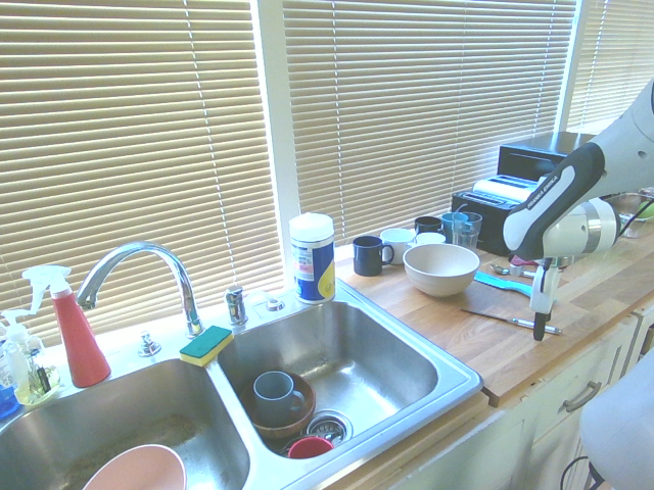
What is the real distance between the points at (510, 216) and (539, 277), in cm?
14.9
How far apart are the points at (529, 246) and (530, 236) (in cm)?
2.0
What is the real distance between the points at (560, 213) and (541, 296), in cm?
22.7
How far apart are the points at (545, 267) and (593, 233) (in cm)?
11.6
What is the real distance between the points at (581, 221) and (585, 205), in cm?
3.2
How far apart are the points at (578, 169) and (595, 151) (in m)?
0.028
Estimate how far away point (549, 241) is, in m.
0.660
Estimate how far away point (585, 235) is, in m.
0.657
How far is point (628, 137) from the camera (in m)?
0.487
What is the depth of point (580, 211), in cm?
66.3
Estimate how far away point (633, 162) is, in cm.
49.1
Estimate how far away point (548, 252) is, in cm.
67.5
